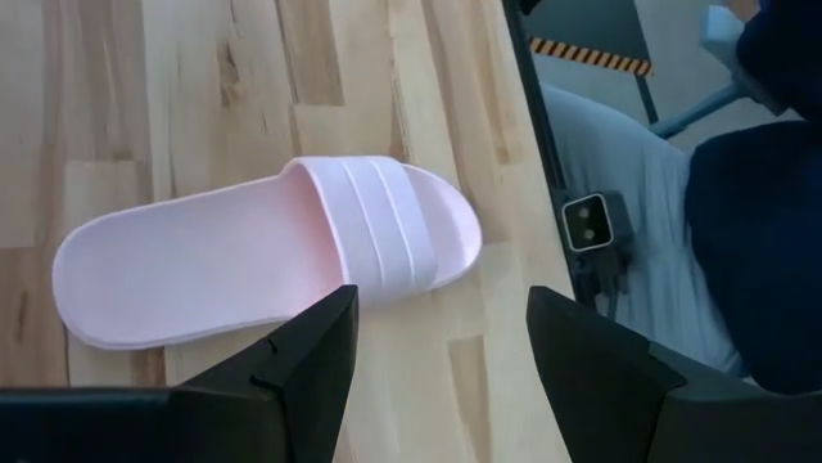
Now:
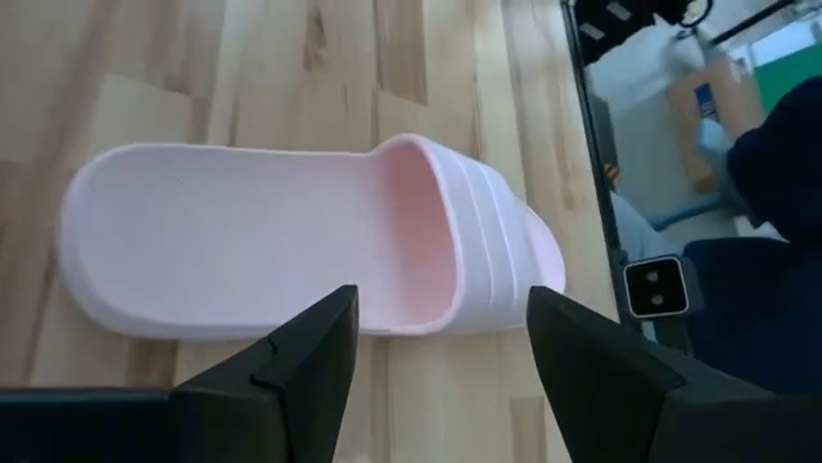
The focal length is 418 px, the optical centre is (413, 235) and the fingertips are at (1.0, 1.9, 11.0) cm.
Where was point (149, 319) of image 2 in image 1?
[133, 341]
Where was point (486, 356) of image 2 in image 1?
[421, 312]
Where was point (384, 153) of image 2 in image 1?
[288, 175]
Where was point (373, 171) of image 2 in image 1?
[283, 191]
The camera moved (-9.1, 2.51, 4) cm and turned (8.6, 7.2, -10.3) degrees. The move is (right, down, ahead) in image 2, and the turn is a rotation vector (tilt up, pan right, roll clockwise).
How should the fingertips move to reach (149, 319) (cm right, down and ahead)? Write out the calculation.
In image 1: (133, 341)
Lens distortion: small
Corrected for the turn = (133, 341) rotated by (-8.6, -7.2, 10.3) degrees = (11, 360)
Disparity in x = 11 - 149 = -138 px
Pixels from centre = 11 - 413 = -402 px
Depth = (focal length * move right - pixels from centre * move ahead) / disparity = (418 * (-9.1) - (-402) * 4) / (-138) = (-3803.8 - (-1608)) / (-138) = -2195.8 / (-138) = 15.9 cm
Right of the camera ~ -10.2 cm
Down from the camera ~ 3.2 cm
Offset = (right, down, depth) - fingertips = (-10.2, 3.2, 15.9) - (1.0, 1.9, 11.0) = (-11.2, 1.3, 4.9) cm
Is that point where the fingertips would close? no
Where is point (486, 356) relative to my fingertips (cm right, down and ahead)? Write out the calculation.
In image 1: (421, 312)
Lens distortion: small
Corrected for the turn = (421, 312) rotated by (-8.6, -7.2, 10.3) degrees = (347, 375)
Disparity in x = 347 - 486 = -139 px
Pixels from centre = 347 - 413 = -66 px
Depth = (focal length * move right - pixels from centre * move ahead) / disparity = (418 * (-9.1) - (-66) * 4) / (-139) = (-3803.8 - (-264)) / (-139) = -3539.8 / (-139) = 25.5 cm
Right of the camera = (x - centre x) * depth / focal length = (486 - 413) * 25.5 / 418 = 4.5 cm
Down from the camera = (y - centre y) * depth / focal length = (356 - 235) * 25.5 / 418 = 7.4 cm
Offset = (right, down, depth) - fingertips = (4.5, 7.4, 25.5) - (1.0, 1.9, 11.0) = (3.5, 5.5, 14.5) cm
Is that point where the fingertips would close? no
